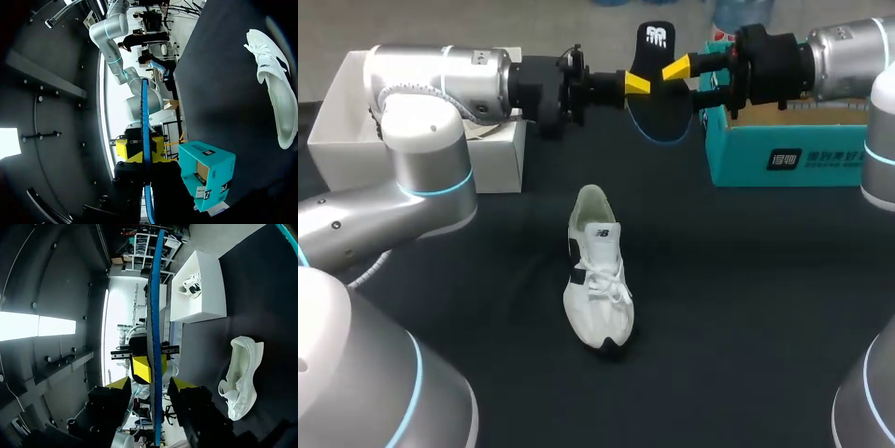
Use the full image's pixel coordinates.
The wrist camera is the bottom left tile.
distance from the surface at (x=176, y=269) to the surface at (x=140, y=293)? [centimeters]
about 181.8 cm

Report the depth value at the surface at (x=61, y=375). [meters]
about 2.105 m

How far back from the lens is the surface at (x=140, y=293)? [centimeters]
about 439.5 cm

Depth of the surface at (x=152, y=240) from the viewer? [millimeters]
about 2835 mm

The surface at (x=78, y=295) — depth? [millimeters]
about 3501 mm

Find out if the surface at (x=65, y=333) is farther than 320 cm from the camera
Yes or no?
no

